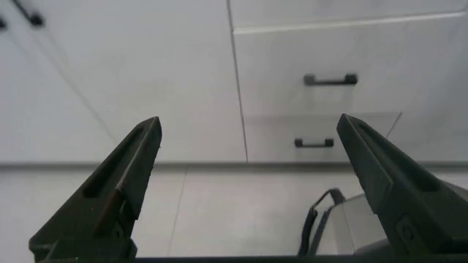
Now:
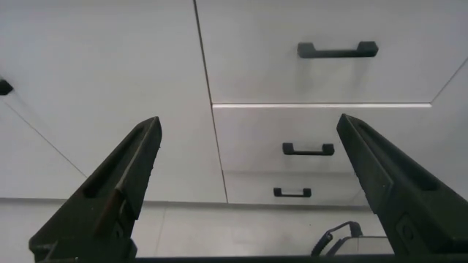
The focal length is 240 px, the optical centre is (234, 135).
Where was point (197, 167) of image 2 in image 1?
[217, 115]
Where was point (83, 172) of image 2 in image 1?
[107, 127]
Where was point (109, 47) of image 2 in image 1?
out of view
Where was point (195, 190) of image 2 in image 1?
[215, 145]
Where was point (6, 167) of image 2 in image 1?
[36, 125]
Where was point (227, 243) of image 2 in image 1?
[247, 204]
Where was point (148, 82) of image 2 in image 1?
[172, 7]
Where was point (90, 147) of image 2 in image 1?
[114, 95]
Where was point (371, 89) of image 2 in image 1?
out of view
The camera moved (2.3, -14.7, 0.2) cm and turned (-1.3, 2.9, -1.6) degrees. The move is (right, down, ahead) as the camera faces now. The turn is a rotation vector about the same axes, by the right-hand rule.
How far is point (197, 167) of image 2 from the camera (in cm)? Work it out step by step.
Same point in image 1: (217, 115)
Lens distortion: small
Corrected for the turn = (217, 115) rotated by (1.3, -2.9, 1.6) degrees = (205, 109)
Parallax in y = 109 − 167 = -58 px
Pixels from centre = 109 − 135 = -26 px
Depth = (focal length × move down − pixels from centre × move ahead) / parallax = (240 × (-14.7) − (-26) × 0.2) / (-58) = (-3528 − (-5.2)) / (-58) = -3522.8 / (-58) = 60.7 cm
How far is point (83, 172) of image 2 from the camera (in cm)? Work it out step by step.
Same point in image 1: (107, 127)
Lens distortion: small
Corrected for the turn = (107, 127) rotated by (1.3, -2.9, 1.6) degrees = (91, 117)
Parallax in y = 117 − 172 = -55 px
Pixels from centre = 117 − 135 = -18 px
Depth = (focal length × move down − pixels from centre × move ahead) / parallax = (240 × (-14.7) − (-18) × 0.2) / (-55) = (-3528 − (-3.6)) / (-55) = -3524.4 / (-55) = 64.1 cm
